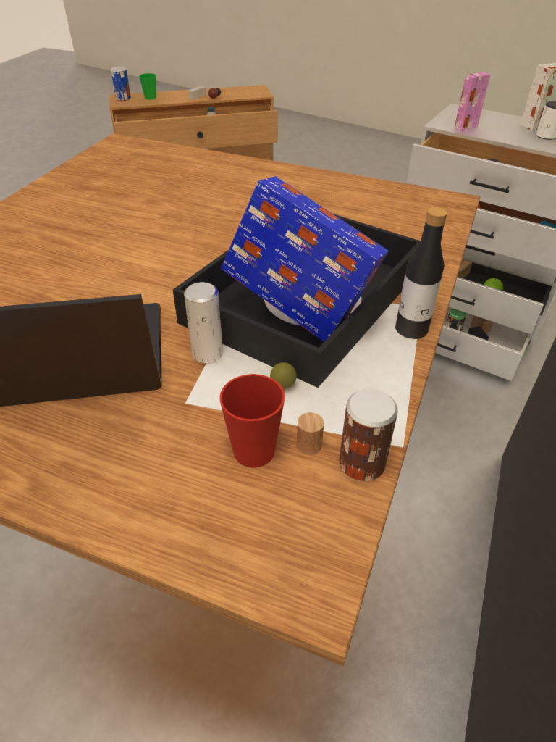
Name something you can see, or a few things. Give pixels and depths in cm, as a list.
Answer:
- bottle (422, 279): 91.6 cm
- box (301, 257): 89.7 cm

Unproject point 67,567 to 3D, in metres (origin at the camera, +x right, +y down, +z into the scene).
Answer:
(-0.623, 0.582, 1.657)

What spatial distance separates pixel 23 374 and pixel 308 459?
1.428ft

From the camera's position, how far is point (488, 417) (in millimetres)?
2104

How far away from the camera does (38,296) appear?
1.090 meters

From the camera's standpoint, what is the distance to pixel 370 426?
695mm

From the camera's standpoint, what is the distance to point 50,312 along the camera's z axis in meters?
0.729

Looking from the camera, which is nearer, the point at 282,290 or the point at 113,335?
the point at 113,335

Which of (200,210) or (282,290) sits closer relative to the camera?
(282,290)

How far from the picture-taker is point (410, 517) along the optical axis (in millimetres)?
1788

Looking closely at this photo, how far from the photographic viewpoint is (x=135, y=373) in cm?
86.0

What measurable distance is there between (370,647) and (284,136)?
11.829ft

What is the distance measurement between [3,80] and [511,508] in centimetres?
555.7

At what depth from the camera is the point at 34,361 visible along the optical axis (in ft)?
2.626

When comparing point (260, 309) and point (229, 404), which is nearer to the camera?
point (229, 404)

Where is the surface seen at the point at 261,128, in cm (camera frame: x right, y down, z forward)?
(-7.1, -105.6, 243.9)

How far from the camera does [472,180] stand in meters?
1.964

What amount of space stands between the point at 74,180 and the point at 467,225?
100.1 cm
